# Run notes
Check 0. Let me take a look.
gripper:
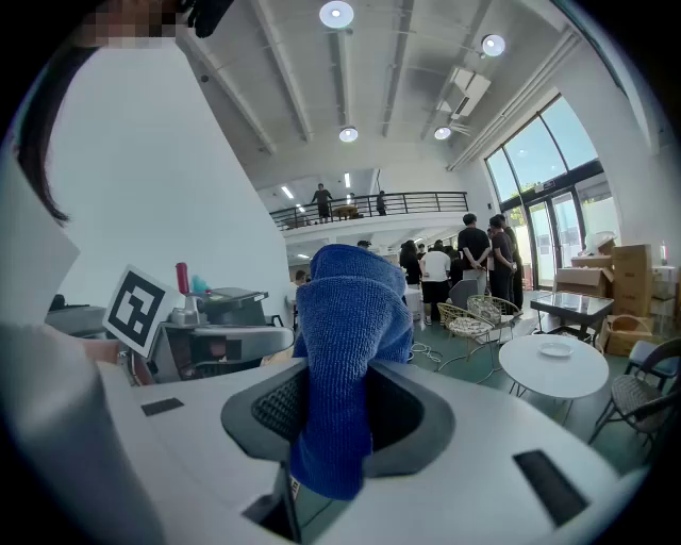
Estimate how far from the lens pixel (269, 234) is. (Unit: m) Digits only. 2.74
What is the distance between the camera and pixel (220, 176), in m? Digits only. 1.41
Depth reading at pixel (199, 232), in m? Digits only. 1.14
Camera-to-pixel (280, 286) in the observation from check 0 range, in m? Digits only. 2.96
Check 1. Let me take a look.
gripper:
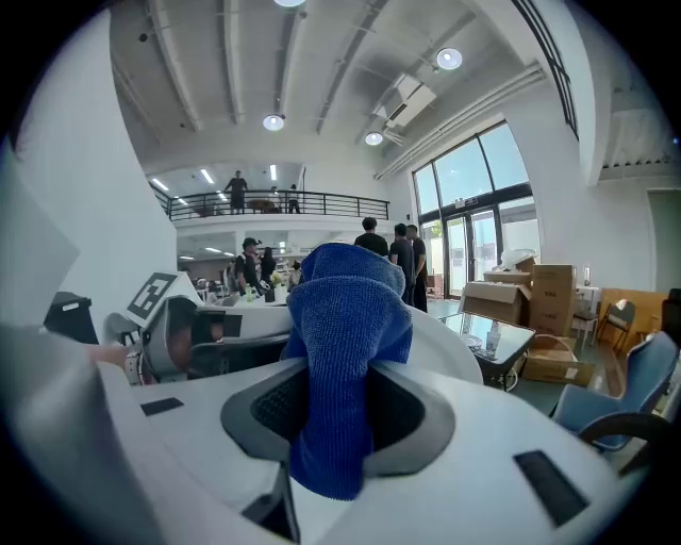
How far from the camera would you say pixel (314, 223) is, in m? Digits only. 4.70
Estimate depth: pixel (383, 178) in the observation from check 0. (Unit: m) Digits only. 5.31
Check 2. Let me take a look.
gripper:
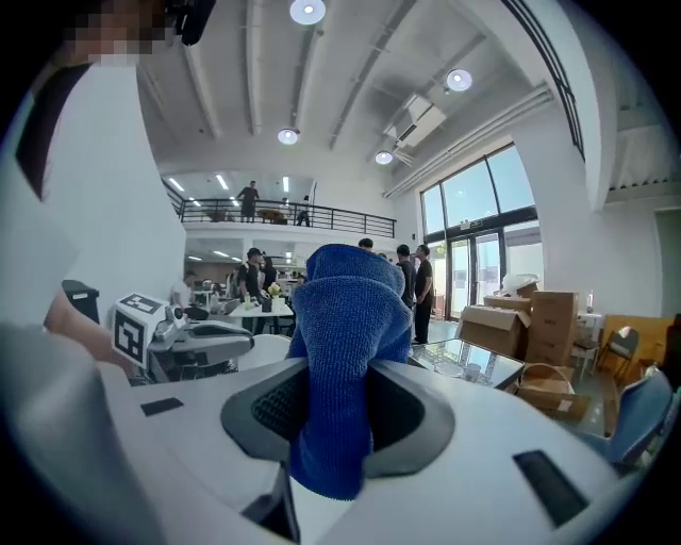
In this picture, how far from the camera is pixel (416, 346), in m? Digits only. 1.09
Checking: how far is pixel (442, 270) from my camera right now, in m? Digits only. 4.48
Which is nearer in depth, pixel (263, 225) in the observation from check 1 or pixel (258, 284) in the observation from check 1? pixel (258, 284) in the observation from check 1
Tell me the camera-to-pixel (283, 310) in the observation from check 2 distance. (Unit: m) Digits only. 1.88
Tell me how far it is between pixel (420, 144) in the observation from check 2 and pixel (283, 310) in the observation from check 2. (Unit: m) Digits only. 6.37
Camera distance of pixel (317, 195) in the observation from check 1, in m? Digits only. 5.08
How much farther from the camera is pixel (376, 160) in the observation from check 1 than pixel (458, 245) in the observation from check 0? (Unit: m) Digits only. 3.45
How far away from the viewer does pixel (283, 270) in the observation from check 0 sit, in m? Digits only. 3.24
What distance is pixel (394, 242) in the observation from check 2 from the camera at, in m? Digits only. 5.70
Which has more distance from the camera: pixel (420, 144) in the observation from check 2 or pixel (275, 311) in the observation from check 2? pixel (420, 144) in the observation from check 2
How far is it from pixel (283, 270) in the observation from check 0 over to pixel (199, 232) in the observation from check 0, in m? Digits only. 2.12
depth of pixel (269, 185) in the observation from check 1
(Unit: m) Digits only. 5.71
